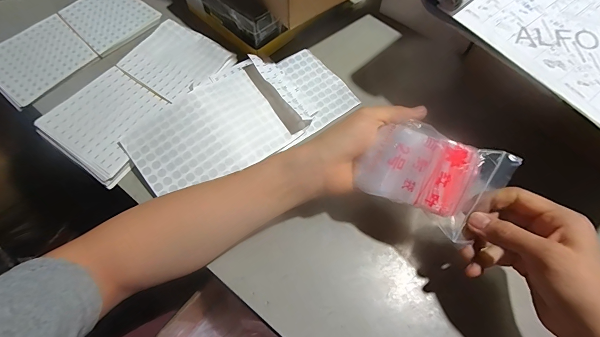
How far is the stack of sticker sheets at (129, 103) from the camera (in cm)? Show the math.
Opposite edges: (194, 31), (70, 158)
Physical size: about 23.4 cm
Size in the image = sqrt((194 - 70)^2 + (158 - 31)^2) = 177 px
Focal length: about 320 px
Depth = focal length * physical size / size in the image = 320 * 23.4 / 177 = 42.3 cm
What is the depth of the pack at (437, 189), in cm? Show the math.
Opposite edges: (379, 131), (492, 194)
Physical size: about 12.1 cm
Size in the image = sqrt((492 - 379)^2 + (194 - 131)^2) = 129 px
Depth = focal length * physical size / size in the image = 320 * 12.1 / 129 = 30.0 cm
